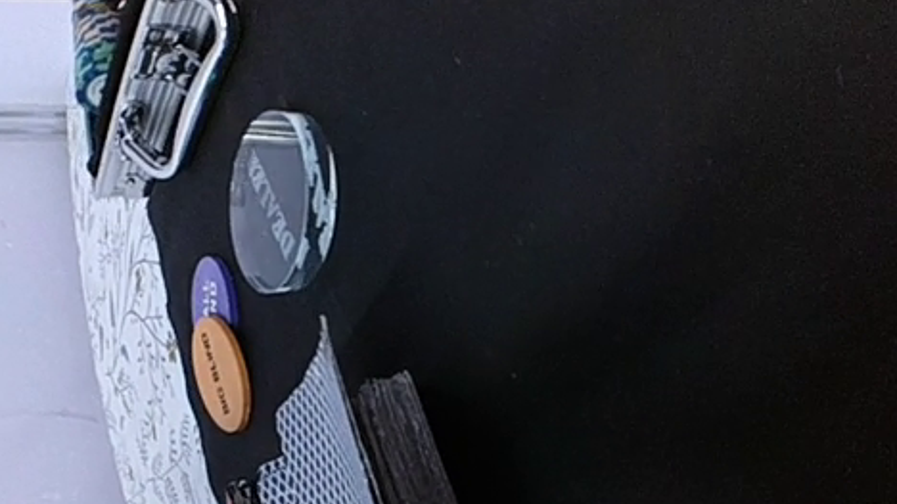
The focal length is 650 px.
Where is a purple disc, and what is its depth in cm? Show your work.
Pixel: (213, 297)
Edges: (214, 257), (214, 315)
Size in the image = 315 - 257 = 58 px
Real size ≈ 2.4 cm
Distance = focal length × real size / size in the image = 650 × 2.4 / 58 = 26.9 cm
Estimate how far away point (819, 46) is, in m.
0.083
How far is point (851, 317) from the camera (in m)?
0.086
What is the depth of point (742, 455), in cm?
10.1
